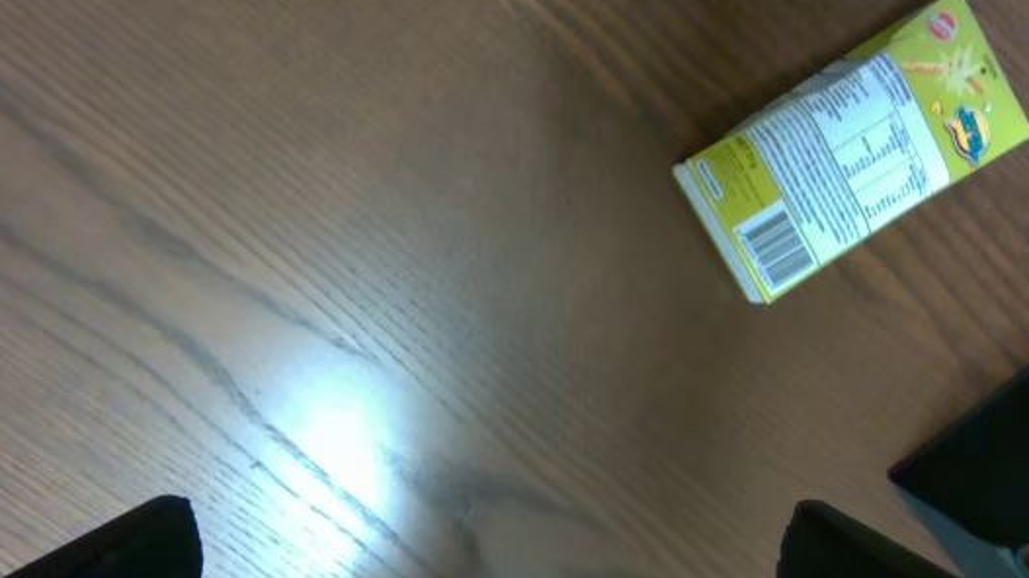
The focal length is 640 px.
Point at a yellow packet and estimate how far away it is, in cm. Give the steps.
Location: (903, 118)
Opposite edges: (713, 238), (995, 60)
Apparent size = √((995 − 713)² + (238 − 60)²) = 333 px
Actual size ≈ 15.1 cm
Distance from the camera = focal length × actual size ÷ apparent size = 640 × 15.1 ÷ 333 = 29.0 cm
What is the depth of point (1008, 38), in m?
0.32
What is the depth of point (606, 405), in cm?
33.6
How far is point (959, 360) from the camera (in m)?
0.34
